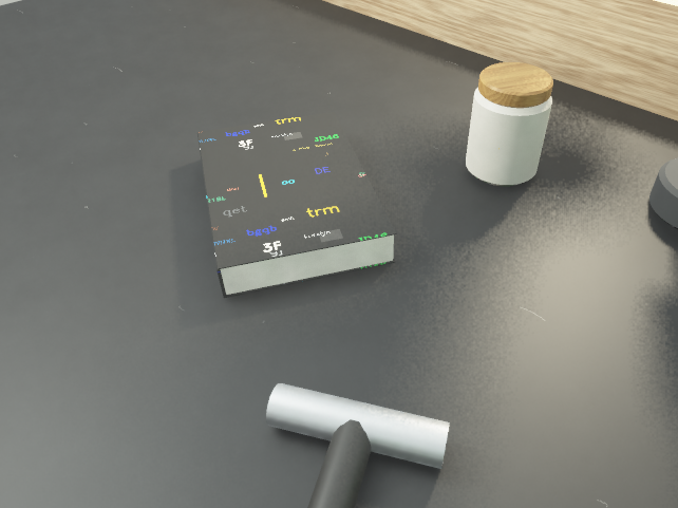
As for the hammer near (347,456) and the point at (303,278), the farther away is the point at (303,278).
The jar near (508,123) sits 0.51 m from the camera.
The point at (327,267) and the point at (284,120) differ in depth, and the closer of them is the point at (327,267).
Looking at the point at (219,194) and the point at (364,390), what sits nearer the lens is the point at (364,390).
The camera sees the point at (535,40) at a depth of 0.73 m.
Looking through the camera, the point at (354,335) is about 0.43 m away.
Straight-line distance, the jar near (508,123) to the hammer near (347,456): 0.33 m.
